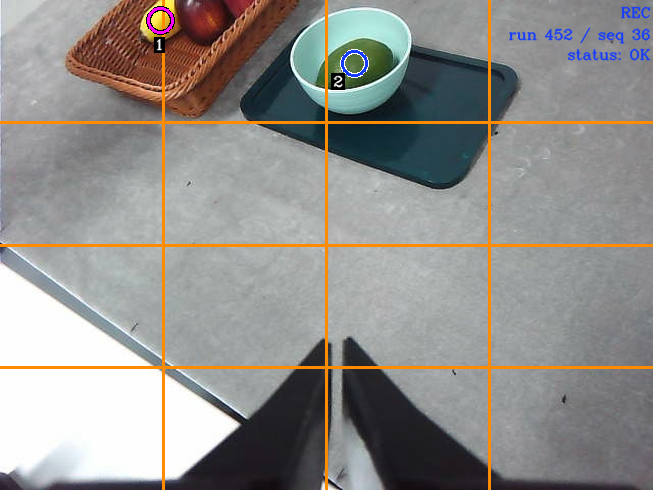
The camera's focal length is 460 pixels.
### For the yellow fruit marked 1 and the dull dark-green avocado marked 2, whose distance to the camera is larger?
The yellow fruit is further.

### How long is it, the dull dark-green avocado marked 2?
Around 7.6 centimeters long.

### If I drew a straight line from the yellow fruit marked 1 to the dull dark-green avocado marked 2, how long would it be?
About 27.4 centimeters.

